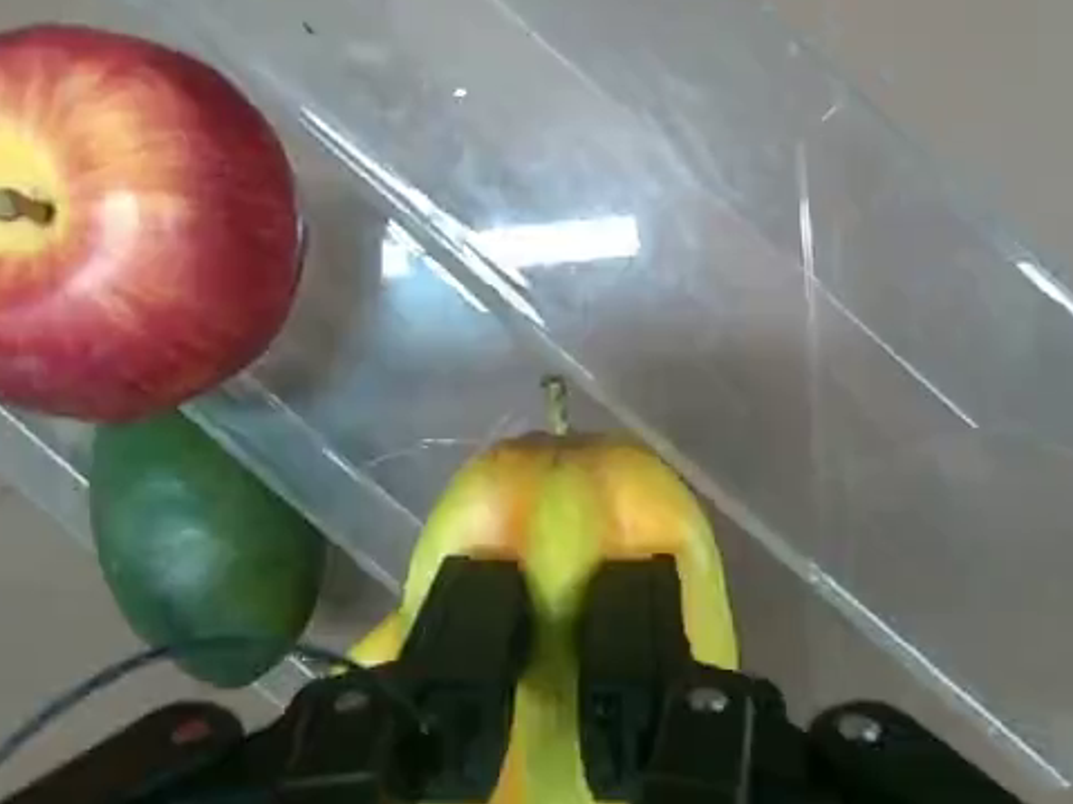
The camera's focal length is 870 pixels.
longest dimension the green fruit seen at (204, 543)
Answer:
0.078 metres
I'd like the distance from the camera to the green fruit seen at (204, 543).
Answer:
0.234 metres
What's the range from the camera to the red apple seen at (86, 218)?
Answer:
0.154 metres
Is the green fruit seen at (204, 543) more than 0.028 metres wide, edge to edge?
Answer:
yes
